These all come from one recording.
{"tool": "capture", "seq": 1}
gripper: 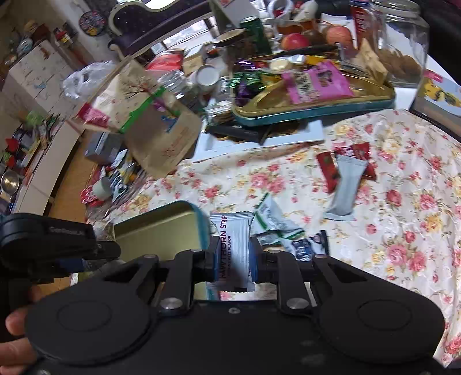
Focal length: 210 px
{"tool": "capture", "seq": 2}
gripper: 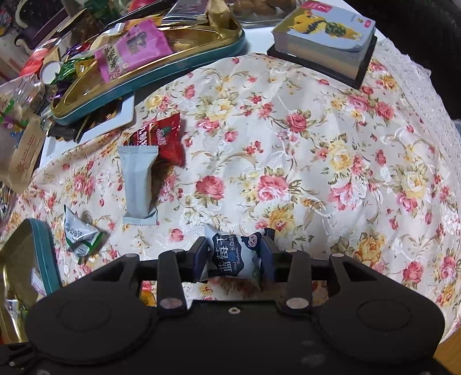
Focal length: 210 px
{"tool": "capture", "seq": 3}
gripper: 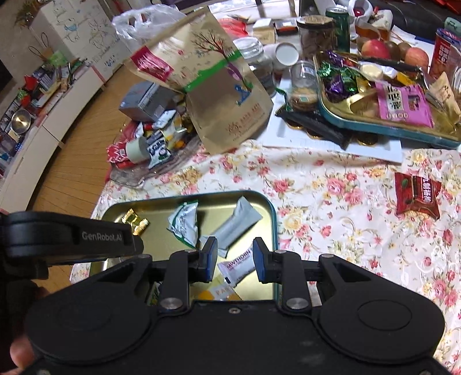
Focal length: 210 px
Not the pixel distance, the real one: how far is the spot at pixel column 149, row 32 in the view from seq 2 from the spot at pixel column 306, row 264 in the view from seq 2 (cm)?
31.4cm

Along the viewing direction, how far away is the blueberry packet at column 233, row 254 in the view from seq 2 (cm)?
13.3cm

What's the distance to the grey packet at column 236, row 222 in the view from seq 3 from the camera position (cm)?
28.5cm

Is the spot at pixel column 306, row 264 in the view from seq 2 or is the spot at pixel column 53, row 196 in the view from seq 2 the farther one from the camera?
the spot at pixel column 53, row 196 in the view from seq 2

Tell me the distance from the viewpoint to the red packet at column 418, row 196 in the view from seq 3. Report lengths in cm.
21.7cm

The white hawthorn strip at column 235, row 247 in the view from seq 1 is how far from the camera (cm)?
13.4cm

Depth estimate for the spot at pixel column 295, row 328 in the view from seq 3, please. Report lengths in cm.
4.7cm

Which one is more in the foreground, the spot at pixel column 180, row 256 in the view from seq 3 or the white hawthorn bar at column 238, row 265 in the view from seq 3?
the spot at pixel column 180, row 256 in the view from seq 3

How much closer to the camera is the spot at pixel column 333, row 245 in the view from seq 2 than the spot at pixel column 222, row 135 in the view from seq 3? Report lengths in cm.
18.0cm

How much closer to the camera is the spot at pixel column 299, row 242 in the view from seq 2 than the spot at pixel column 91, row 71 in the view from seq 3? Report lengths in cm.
132.1cm

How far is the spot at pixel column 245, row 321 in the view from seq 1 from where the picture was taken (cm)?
5.1cm

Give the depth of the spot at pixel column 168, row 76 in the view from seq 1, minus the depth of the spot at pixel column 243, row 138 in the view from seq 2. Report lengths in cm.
19.9cm

